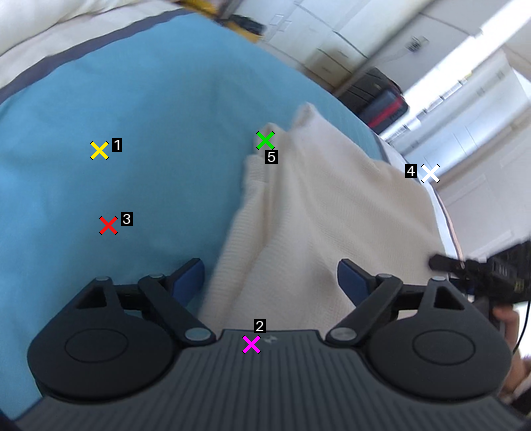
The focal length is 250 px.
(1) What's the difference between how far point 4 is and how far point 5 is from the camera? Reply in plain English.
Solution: The extra depth of point 4 over point 5 is 2209 mm.
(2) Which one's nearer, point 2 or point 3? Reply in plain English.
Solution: Between point 2 and point 3, the one closer to the camera is point 2.
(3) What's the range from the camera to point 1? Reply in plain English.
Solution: The camera is separated from point 1 by 133 mm.
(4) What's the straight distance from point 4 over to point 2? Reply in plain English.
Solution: Going straight from point 4 to point 2 covers 3049 mm.
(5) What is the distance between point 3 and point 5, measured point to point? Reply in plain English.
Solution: The direct distance between point 3 and point 5 works out to 153 mm.
